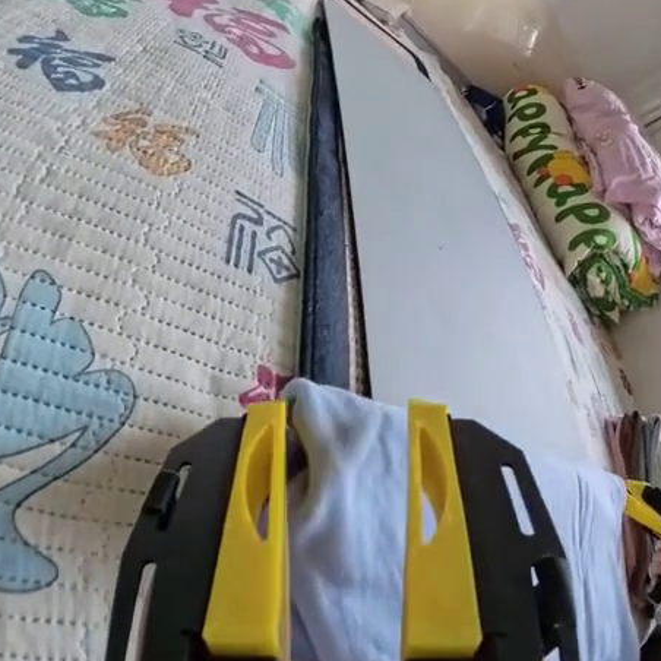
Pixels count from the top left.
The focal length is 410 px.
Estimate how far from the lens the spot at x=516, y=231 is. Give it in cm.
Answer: The camera is 109.3 centimeters from the spot at x=516, y=231.
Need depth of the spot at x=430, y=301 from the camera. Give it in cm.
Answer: The spot at x=430, y=301 sits about 44.4 centimeters away.
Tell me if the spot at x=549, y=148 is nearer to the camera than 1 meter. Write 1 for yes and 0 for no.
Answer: 0
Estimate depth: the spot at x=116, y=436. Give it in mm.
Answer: Roughly 190 millimeters.
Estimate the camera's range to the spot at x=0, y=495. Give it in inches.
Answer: 5.5 inches, roughly.
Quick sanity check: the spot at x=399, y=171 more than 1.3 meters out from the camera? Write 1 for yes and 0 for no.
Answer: 0
